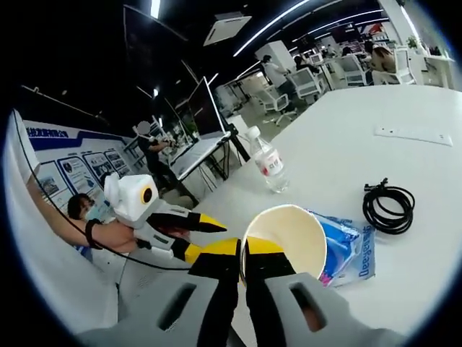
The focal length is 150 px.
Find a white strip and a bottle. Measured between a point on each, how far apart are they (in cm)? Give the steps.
White strip: at (238, 52), depth ≈ 393.5 cm
Bottle: at (268, 162), depth ≈ 33.0 cm
Gap in the image plane ≈ 380.6 cm
Depth gap = 393.5 − 33.0 = 360.5 cm
Straight-line distance = √(gap in the image plane² + depth gap²) = √(380.6² + 360.5²) = 524.2 cm
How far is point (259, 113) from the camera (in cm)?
438.3
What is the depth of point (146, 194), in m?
0.189
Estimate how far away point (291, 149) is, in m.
0.521
